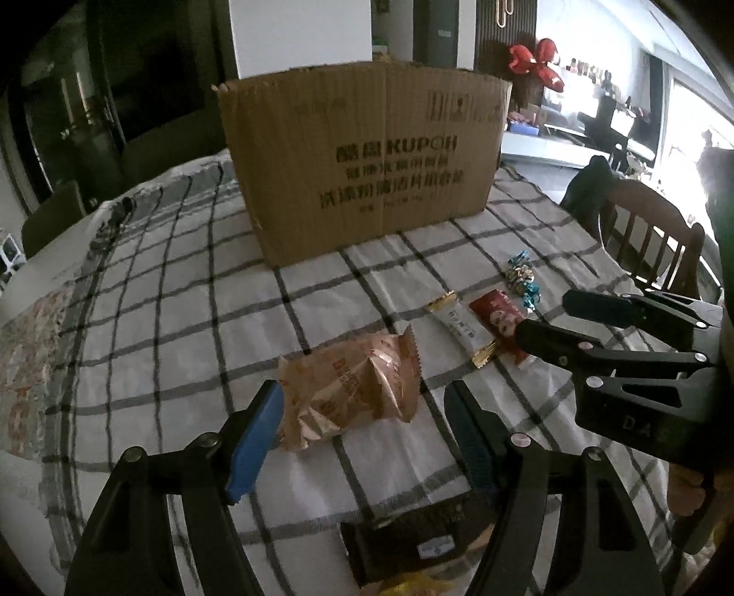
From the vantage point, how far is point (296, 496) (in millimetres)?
124

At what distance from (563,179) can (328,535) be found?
3.069m

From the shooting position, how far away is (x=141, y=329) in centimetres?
19.3

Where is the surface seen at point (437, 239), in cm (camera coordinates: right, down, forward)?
(6.8, -6.7, 24.7)

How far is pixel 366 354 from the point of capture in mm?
135

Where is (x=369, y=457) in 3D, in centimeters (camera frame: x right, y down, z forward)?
(0.3, 7.9, 13.8)

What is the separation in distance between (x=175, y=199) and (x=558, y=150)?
286.9 centimetres

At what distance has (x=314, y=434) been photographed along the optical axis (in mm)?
125

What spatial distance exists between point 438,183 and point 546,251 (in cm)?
12.9

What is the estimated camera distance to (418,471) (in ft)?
0.434

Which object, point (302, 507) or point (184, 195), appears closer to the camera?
point (302, 507)

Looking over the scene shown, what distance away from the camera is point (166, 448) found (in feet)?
0.443

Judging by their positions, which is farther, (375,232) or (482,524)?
(375,232)

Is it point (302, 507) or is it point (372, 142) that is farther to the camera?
point (372, 142)

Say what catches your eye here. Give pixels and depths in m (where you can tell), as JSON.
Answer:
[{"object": "dark packet", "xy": [413, 541], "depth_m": 0.102}, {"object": "brown cardboard box", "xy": [363, 156], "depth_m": 0.176}, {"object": "red packet", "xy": [500, 317], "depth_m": 0.173}, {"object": "pink-gold snack bag", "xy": [353, 385], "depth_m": 0.129}, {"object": "wooden chair", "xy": [652, 229]}]

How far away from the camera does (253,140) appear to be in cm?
13.7

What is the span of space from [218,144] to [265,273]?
1.596 ft

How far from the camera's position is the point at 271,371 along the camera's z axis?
0.171m
